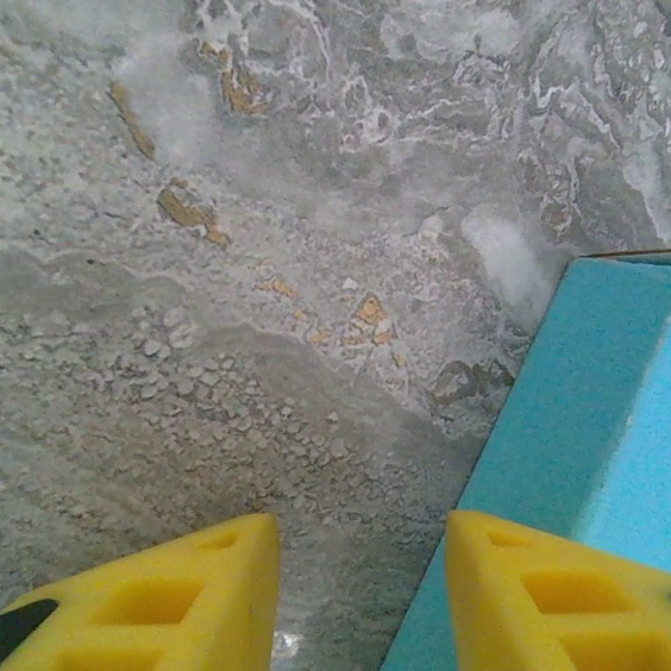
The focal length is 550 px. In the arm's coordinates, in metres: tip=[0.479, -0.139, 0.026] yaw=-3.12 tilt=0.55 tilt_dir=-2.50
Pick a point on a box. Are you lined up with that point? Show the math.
Box: at (639, 446)
Going straight down, the gripper lands at: (341, 523)
Error right in the picture ~ 0.041 m
Error up in the picture ~ 0.017 m
Picture right, in the arm's axes = (cos(yaw), sin(yaw)) = (cos(-3.12), sin(-3.12)) = (-1.000, -0.022)
Picture up, in the arm's axes = (-sin(yaw), cos(yaw)) = (0.022, -1.000)
Move = error right * picture right + error up * picture up = 0.041 * (-1.000, -0.022) + 0.017 * (0.022, -1.000) = (-0.041, -0.018) m
New position = tip + move = (0.479, -0.139) + (-0.041, -0.018) = (0.438, -0.157) m
Distance to move = sqrt((-0.041)**2 + (-0.018)**2) = 0.045 m
Lined up (within 0.02 m)? 0.045 >= 0.02, so no
